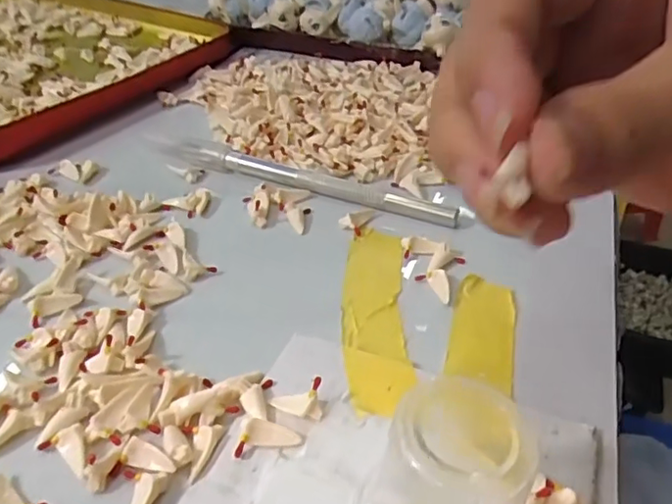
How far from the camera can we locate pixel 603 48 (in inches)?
5.47

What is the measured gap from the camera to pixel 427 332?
7.46 inches

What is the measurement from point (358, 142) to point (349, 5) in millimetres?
143

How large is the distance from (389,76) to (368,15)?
0.152 ft

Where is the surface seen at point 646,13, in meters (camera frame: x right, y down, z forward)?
(0.068, -0.053, 0.131)

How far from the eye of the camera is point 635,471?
3.088 ft

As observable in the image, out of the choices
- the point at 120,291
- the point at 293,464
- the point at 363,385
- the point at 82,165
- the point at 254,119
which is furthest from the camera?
the point at 254,119

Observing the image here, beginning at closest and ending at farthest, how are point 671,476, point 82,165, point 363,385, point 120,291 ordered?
point 363,385 < point 120,291 < point 82,165 < point 671,476

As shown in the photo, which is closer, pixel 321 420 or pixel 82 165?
pixel 321 420

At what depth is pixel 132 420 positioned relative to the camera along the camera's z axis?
0.508ft

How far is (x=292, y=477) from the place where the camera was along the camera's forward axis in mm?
142

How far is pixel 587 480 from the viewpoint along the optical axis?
0.15 meters

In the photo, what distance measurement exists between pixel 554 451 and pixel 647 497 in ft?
3.04

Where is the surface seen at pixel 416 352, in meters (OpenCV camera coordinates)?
(0.025, 0.031, 0.183)

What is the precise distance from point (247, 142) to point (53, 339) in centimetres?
13.7

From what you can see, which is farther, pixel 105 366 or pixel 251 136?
pixel 251 136

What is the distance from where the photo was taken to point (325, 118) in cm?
29.2

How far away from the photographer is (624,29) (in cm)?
13.4

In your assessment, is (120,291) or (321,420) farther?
(120,291)

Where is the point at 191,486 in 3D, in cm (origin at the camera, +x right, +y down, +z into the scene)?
(-3.5, 5.6, 14.3)

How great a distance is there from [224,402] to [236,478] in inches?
0.89

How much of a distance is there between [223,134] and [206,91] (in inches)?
2.23

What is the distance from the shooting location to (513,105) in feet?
0.34
